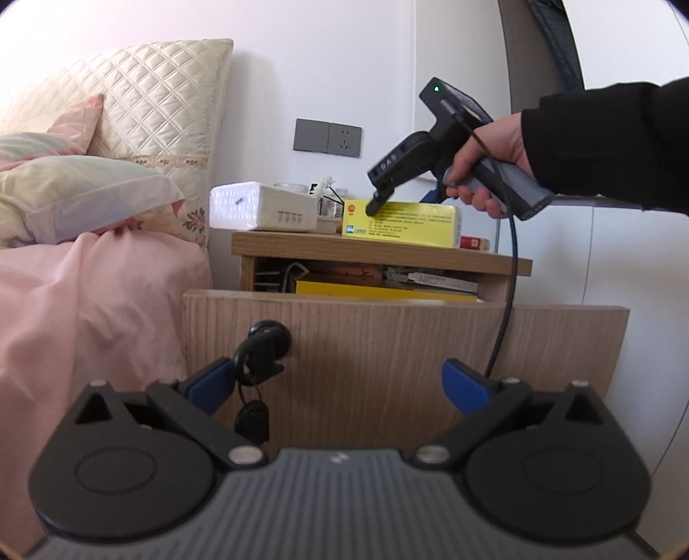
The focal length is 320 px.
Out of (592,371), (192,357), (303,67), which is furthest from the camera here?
(303,67)

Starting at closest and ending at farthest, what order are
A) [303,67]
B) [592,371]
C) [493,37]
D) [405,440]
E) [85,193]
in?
1. [405,440]
2. [592,371]
3. [85,193]
4. [303,67]
5. [493,37]

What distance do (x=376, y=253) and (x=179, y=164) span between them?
47.1 centimetres

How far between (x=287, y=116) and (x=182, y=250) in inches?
18.38

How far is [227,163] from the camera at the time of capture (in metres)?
0.704

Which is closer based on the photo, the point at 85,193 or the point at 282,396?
the point at 282,396

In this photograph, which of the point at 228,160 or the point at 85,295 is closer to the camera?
the point at 85,295

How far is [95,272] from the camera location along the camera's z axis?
20.6 cm

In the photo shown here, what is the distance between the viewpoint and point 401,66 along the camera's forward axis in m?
0.745

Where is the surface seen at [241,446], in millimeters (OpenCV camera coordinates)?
(-23, 36, 62)

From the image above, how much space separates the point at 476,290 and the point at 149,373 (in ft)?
1.420

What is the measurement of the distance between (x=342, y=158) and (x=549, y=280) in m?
0.625

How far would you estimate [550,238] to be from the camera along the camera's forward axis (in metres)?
0.697

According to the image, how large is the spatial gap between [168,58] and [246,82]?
0.222 m

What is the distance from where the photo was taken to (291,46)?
669 mm

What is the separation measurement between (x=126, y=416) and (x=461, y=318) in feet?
0.591

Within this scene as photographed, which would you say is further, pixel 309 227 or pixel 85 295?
pixel 309 227

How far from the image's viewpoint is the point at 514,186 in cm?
24.1

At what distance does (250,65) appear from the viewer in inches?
25.91

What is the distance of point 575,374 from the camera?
0.225m

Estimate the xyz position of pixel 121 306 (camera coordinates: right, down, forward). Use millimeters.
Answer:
(-178, 17, 211)

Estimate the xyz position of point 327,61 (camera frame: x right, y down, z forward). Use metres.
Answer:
(-0.041, -0.603, 0.702)

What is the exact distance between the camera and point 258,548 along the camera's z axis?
35 mm
